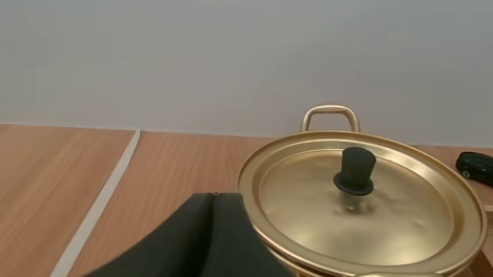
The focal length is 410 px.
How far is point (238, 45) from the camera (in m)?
0.460
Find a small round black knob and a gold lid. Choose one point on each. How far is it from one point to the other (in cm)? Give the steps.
Small round black knob: pixel (352, 179), depth ≈ 28.2 cm
Gold lid: pixel (419, 224), depth ≈ 26.2 cm
Difference across the image ≈ 4.6 cm
Depth difference = 28.2 - 26.2 = 2.0 cm
Straight-line distance = √(difference across the image² + depth difference²) = √(4.6² + 2.0²) = 5.0 cm
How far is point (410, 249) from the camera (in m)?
0.243
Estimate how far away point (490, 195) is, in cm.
41.6
